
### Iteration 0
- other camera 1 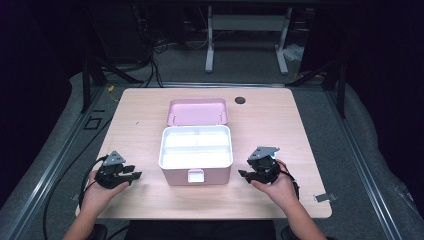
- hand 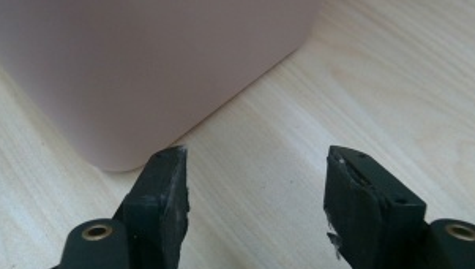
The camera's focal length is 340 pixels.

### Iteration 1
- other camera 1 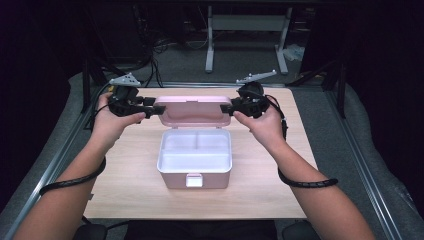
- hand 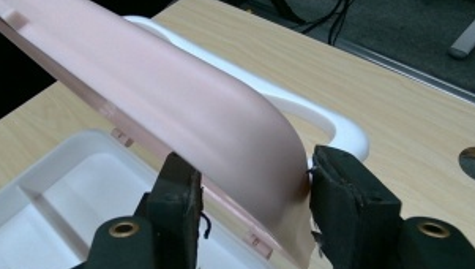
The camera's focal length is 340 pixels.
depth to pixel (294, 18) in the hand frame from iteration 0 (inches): 6.6
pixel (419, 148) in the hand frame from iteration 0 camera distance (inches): 6.9
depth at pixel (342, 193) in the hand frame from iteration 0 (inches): 3.5
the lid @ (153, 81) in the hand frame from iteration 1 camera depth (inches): 3.2
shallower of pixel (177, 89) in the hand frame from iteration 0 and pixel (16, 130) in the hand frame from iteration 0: pixel (177, 89) in the hand frame from iteration 0
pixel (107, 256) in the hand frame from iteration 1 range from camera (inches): 2.3
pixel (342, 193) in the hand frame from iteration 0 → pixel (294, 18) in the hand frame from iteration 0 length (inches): 4.2
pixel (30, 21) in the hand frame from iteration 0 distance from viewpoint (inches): 3.1
